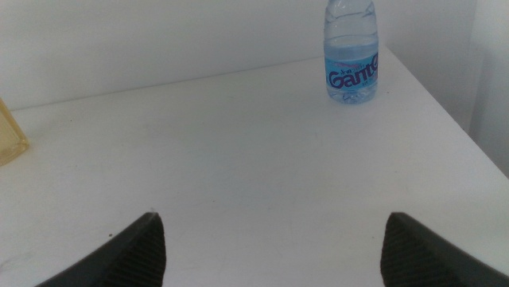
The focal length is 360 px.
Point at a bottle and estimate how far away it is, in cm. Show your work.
Pixel: (351, 31)
Opposite edges: (324, 51), (377, 51)
Size in the image = 377 − 324 = 53 px
Physical size ≈ 6.3 cm
Distance from the camera = focal length × physical size ÷ size in the image = 360 × 6.3 ÷ 53 = 42.8 cm
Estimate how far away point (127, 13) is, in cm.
57.6
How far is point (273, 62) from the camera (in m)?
0.62
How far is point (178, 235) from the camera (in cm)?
32.6
